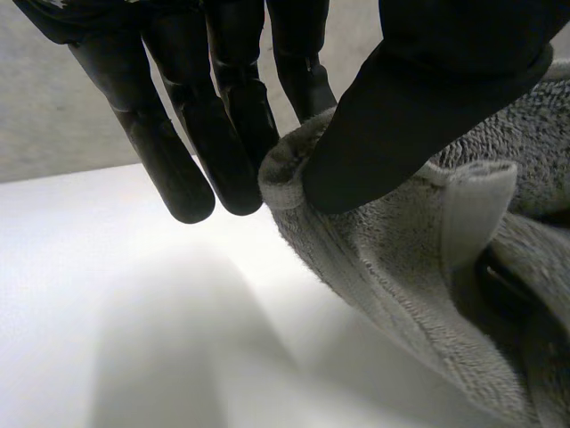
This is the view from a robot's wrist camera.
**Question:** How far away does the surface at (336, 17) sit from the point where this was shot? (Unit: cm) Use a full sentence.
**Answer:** The range from the camera to the surface at (336, 17) is 63 cm.

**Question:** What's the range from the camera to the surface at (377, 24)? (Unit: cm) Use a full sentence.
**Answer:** From where the picture was taken, the surface at (377, 24) is about 67 cm away.

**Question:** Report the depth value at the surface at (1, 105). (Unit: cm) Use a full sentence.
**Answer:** The camera sees the surface at (1, 105) at a depth of 49 cm.

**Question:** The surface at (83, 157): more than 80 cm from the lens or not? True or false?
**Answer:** False.

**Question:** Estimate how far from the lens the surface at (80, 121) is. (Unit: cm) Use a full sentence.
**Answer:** Along the camera's viewing axis, the surface at (80, 121) is 54 cm out.

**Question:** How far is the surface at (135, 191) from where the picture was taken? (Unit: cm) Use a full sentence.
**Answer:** From the lens, the surface at (135, 191) is about 48 cm away.

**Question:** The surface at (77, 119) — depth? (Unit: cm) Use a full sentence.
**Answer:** The distance from the camera to the surface at (77, 119) is 53 cm.

